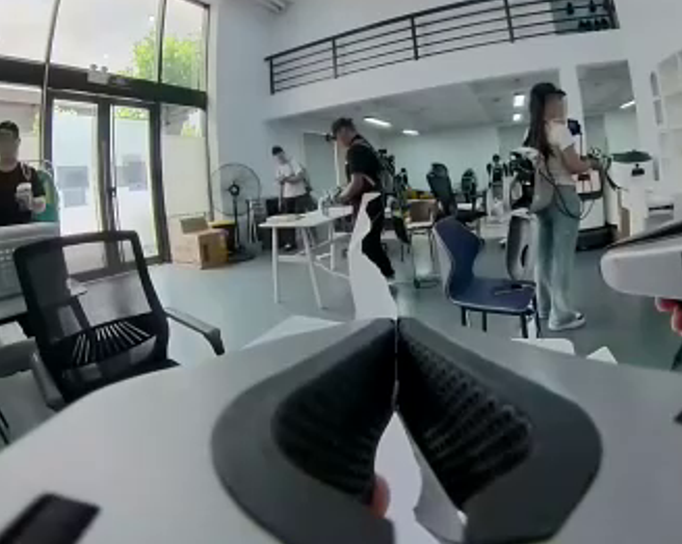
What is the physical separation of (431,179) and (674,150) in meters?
2.80

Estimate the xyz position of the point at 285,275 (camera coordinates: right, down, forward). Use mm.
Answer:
(-681, 48, 4053)

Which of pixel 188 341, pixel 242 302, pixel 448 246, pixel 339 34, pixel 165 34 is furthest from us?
pixel 339 34

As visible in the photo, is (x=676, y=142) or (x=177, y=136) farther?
(x=177, y=136)

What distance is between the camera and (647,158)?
2496 millimetres

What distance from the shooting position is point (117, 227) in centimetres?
416.8

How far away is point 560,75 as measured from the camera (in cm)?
308.4

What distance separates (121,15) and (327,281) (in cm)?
481.5

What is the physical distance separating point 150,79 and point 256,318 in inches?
158.31

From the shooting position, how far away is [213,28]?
4.37m

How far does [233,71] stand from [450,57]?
12.711 feet

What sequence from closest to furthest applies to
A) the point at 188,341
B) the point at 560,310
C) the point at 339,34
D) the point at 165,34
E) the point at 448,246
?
the point at 448,246, the point at 560,310, the point at 188,341, the point at 165,34, the point at 339,34

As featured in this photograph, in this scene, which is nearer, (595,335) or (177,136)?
(595,335)

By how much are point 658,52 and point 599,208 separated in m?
2.01

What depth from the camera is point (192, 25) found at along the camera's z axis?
166.59 inches

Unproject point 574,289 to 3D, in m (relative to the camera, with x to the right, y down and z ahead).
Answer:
(2.087, 0.292, 2.500)

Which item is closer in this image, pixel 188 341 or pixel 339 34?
pixel 188 341

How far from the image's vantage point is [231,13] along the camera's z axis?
4.49 meters

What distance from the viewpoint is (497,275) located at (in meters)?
3.11

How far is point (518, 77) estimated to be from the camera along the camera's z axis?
355.8 cm

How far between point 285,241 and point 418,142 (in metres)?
3.78

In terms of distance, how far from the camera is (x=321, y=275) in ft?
12.90

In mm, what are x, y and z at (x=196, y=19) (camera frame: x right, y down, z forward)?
(-2808, -4195, 4258)
